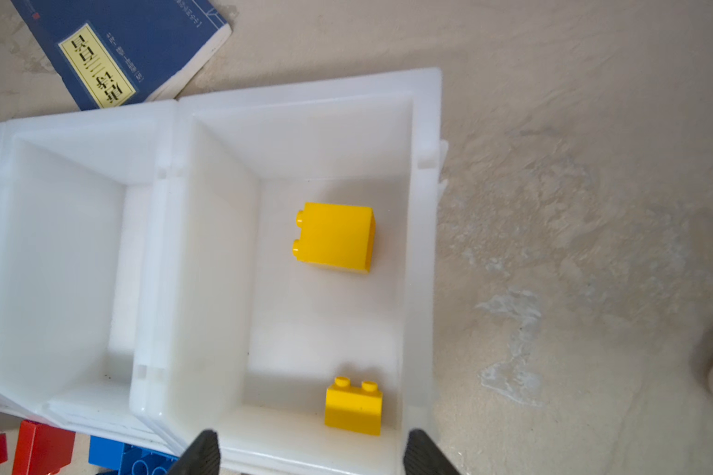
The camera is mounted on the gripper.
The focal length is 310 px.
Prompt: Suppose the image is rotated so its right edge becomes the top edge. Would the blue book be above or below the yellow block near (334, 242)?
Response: Below

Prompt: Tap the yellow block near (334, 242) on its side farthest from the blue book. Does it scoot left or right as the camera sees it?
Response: Left

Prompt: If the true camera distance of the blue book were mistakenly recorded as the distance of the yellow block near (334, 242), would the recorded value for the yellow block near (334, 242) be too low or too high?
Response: Too high

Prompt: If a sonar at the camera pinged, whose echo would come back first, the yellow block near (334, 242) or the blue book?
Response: The yellow block

